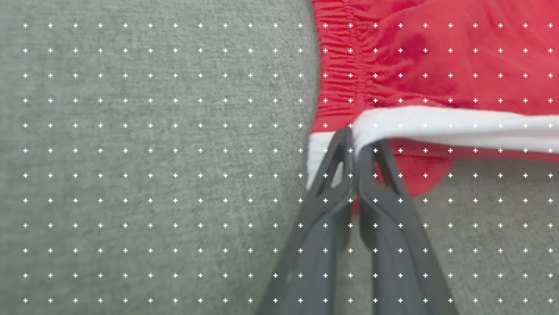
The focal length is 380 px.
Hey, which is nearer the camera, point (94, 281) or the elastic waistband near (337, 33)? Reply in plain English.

point (94, 281)

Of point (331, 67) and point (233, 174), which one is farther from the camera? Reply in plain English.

Point (331, 67) is farther.

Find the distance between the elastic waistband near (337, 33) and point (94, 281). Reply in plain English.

Straight line: 101 millimeters.

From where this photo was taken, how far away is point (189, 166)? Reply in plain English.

That's 102 millimeters.

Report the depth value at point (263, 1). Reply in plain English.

Depth: 136 millimeters.

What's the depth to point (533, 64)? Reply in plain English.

Its depth is about 150 millimeters.

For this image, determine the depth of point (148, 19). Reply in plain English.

120 millimeters, roughly.

